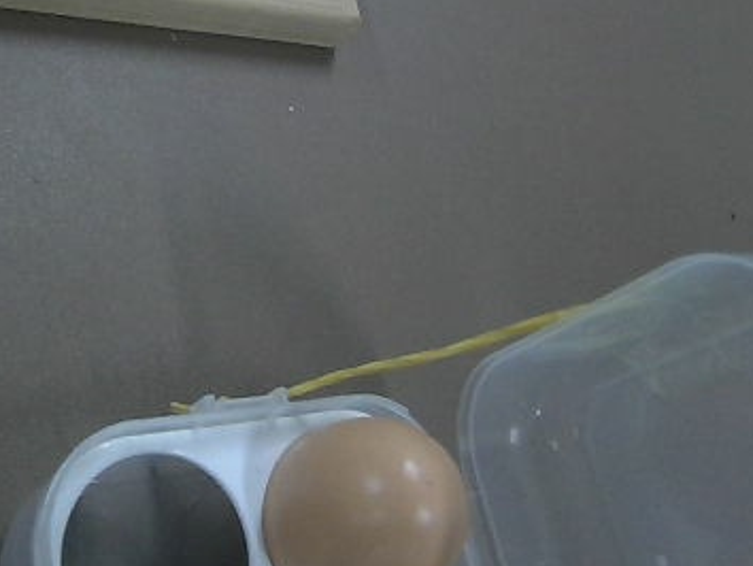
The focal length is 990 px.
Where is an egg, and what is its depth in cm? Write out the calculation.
Location: (366, 503)
Endpoints: (262, 519), (464, 519)
Size in the image = 464 - 262 = 202 px
True size: about 4.2 cm
Depth = focal length * true size / size in the image = 990 * 4.2 / 202 = 20.6 cm
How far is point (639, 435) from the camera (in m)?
0.211
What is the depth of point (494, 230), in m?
0.335
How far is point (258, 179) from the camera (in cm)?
29.5
